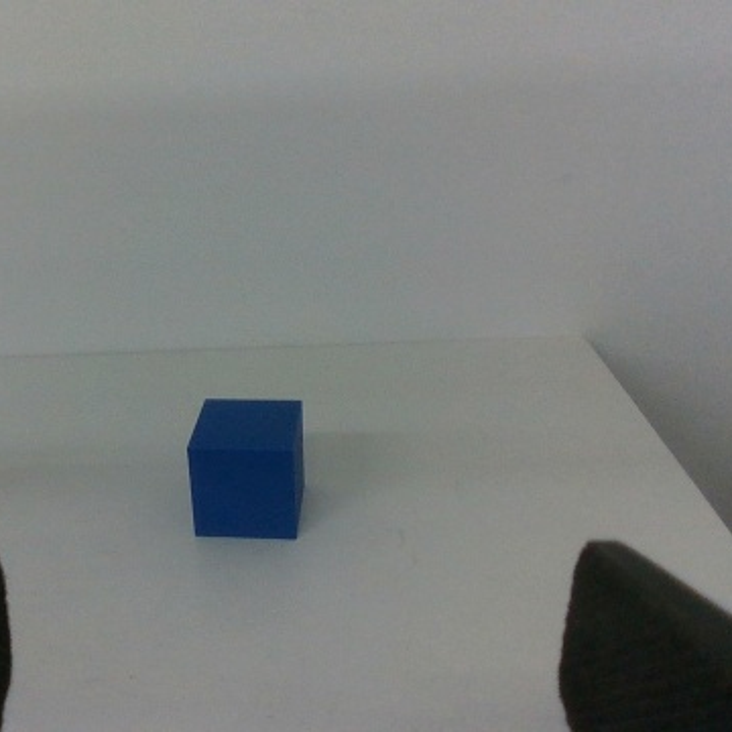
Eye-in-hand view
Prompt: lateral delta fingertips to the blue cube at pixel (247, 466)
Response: 0.4 cm to the left

